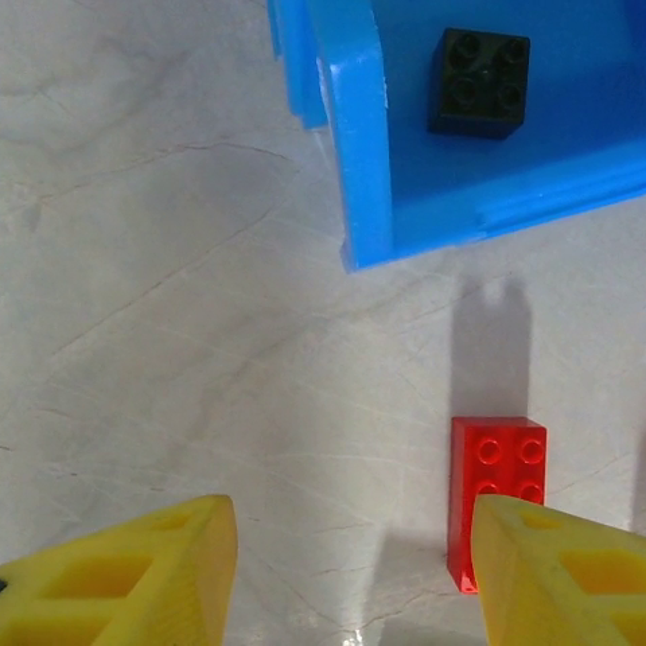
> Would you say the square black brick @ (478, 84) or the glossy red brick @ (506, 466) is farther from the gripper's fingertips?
the square black brick
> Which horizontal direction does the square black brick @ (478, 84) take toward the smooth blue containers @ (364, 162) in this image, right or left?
left
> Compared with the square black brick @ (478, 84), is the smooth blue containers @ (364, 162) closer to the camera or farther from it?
closer
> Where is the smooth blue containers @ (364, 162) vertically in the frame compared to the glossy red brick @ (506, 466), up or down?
up
